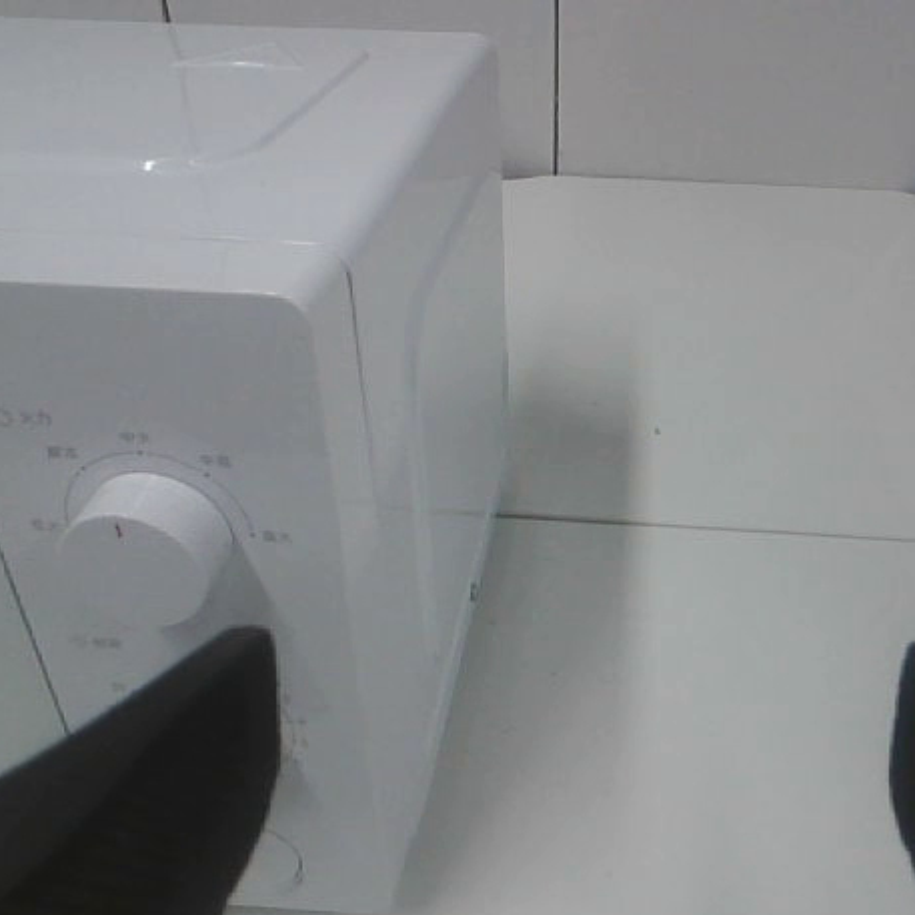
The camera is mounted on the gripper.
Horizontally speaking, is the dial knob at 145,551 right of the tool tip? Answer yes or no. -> No
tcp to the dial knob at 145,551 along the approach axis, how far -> 121 mm more.
